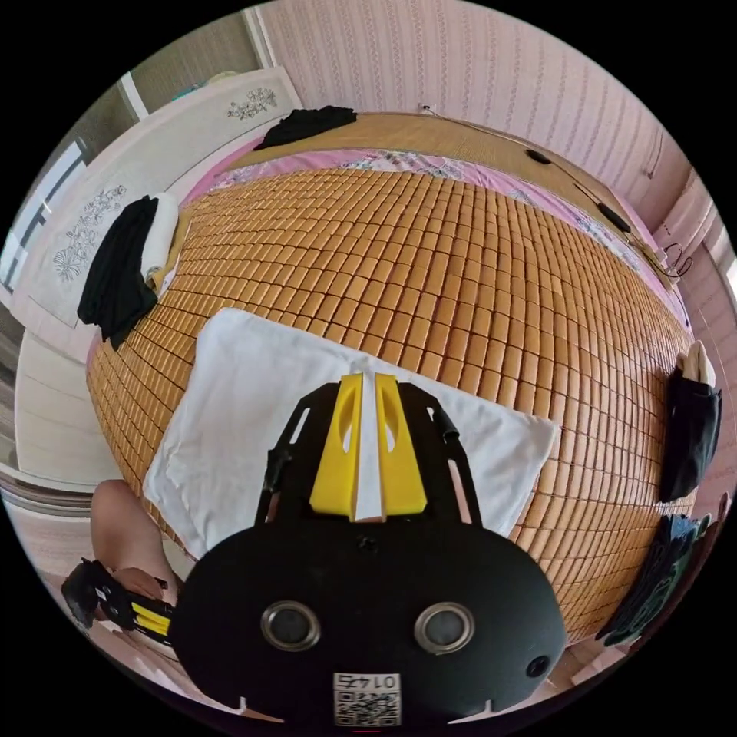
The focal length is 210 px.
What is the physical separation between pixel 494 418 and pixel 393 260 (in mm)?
265

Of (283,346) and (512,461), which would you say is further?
(283,346)

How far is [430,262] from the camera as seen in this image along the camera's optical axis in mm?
301

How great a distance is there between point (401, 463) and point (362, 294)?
0.887 feet

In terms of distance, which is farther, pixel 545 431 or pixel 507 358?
pixel 507 358

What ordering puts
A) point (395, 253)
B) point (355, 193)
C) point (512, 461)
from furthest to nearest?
point (355, 193) > point (395, 253) > point (512, 461)

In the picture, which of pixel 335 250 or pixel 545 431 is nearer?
pixel 545 431

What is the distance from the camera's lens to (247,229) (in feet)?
1.22

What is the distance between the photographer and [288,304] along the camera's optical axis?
11.83 inches

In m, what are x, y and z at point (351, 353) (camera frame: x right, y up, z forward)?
(-0.023, 0.029, 0.262)

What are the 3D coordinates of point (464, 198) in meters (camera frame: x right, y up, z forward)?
(0.202, 0.383, 0.341)

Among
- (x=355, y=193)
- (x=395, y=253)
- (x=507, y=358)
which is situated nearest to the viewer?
(x=507, y=358)

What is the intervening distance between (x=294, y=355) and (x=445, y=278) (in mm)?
241

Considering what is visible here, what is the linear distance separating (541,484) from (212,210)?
3.289ft

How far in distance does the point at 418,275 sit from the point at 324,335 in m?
0.16

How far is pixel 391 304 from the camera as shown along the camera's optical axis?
0.934ft

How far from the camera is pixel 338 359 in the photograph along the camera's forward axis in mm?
260

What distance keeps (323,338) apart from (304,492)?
230mm

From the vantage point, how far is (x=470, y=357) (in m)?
0.25

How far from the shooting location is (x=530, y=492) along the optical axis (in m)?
0.18

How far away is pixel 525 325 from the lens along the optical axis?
257 mm

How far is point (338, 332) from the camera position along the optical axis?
0.914 ft

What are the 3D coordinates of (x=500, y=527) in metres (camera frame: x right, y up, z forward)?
(0.136, -0.158, 0.170)
